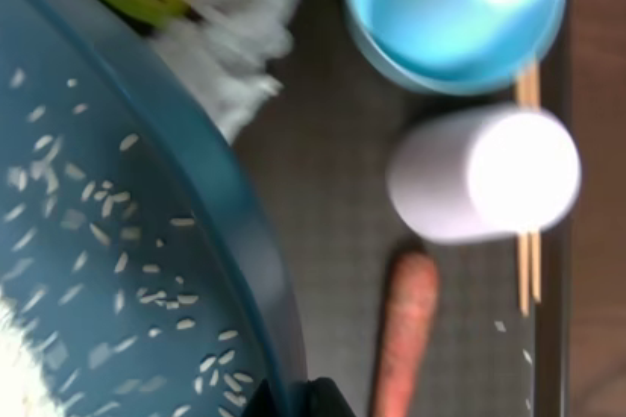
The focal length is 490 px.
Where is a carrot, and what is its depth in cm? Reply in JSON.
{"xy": [414, 288], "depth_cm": 28.1}
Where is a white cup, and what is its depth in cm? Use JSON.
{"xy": [485, 167], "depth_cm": 22.2}
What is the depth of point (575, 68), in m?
0.316
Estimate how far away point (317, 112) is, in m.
0.294
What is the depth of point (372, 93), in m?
0.298
